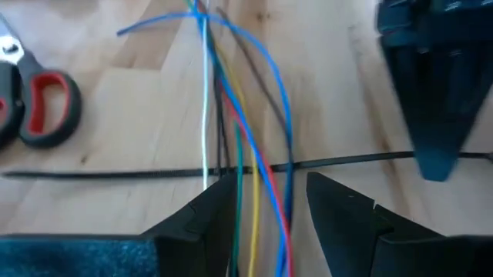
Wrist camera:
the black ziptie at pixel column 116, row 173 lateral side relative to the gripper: Left
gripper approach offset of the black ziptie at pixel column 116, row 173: 0.04 m
